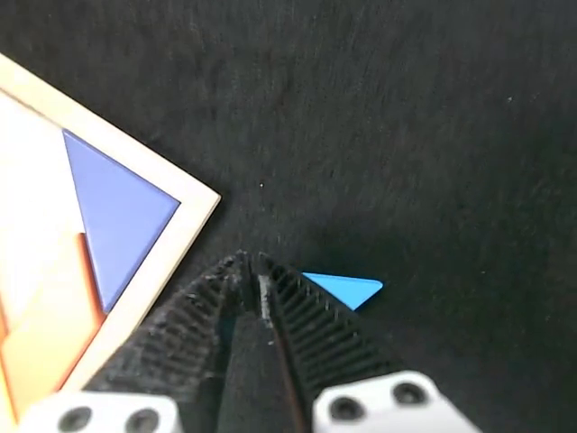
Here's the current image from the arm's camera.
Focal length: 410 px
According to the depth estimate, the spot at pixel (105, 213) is 15.1 centimeters from the camera.
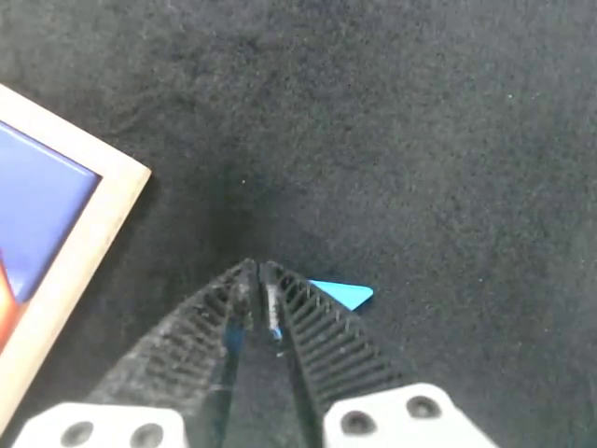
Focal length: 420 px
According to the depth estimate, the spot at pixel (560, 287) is 15.9 centimeters from the camera.
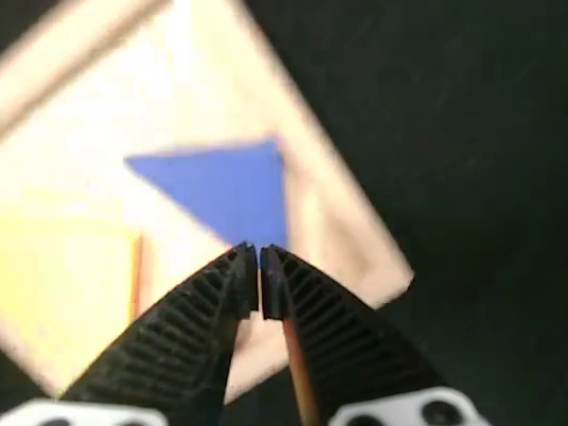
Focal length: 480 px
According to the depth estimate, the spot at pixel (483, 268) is 16.4 centimeters from the camera.
